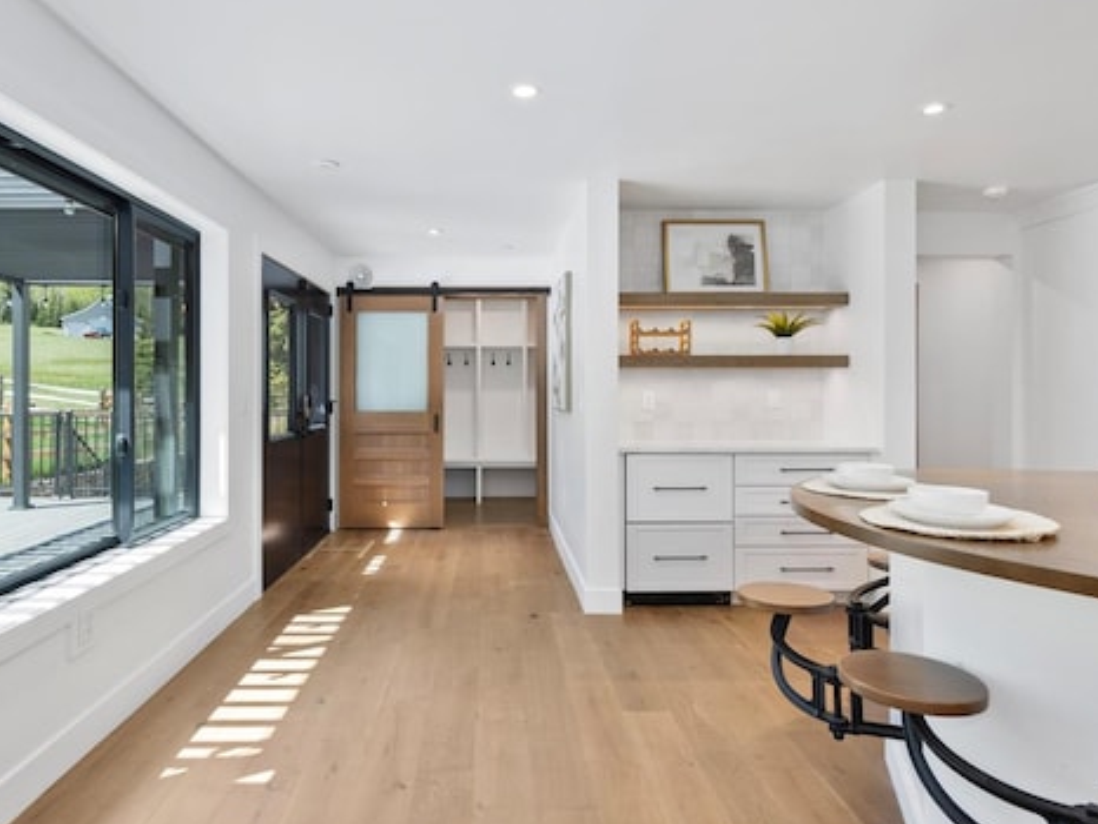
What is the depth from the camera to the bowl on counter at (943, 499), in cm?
141.5
